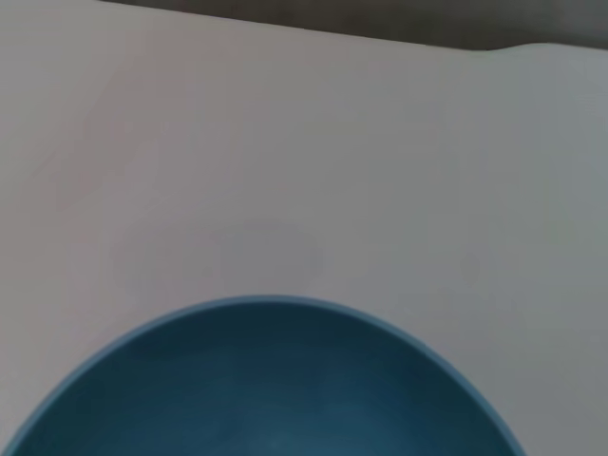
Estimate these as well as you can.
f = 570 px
lens-to-surface at [161, 27] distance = 18 in
the surface at [24, 314] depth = 11 in
the surface at [243, 117] vs the surface at [331, 219] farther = the surface at [243, 117]
the surface at [460, 265] camera range = 11 in
depth to the surface at [375, 280] = 11 in
the surface at [305, 64] camera depth = 16 in
